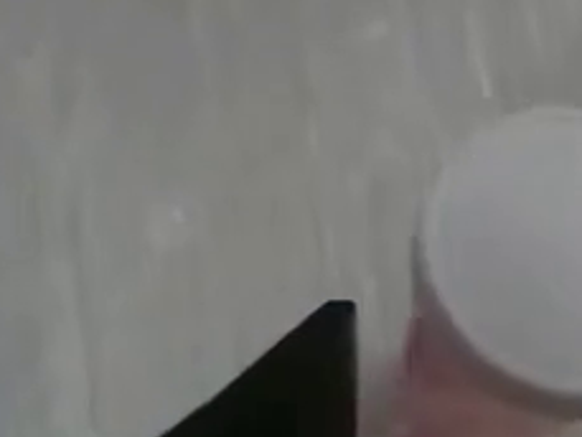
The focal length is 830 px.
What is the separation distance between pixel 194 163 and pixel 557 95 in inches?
2.51

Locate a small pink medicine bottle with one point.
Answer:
(578,268)

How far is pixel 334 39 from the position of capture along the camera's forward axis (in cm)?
14.9

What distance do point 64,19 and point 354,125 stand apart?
5.6 cm

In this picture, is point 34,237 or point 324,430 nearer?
point 324,430

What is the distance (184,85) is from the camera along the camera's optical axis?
14.6 centimetres

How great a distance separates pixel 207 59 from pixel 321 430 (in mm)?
86

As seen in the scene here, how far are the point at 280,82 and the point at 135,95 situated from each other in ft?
0.080

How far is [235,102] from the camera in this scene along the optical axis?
0.144 meters

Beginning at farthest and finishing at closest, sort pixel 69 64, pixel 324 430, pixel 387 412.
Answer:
pixel 69 64
pixel 387 412
pixel 324 430

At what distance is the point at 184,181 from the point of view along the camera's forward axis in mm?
138

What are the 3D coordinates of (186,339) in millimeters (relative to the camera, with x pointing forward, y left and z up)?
(127, 15, -18)

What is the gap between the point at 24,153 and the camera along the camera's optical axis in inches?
5.59

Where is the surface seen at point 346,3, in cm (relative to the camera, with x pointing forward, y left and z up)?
(15.2, -1.1, 3.9)

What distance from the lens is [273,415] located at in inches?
2.92

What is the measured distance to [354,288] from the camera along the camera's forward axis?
0.129 meters

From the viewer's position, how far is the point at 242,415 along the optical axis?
75mm

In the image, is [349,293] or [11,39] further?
[11,39]
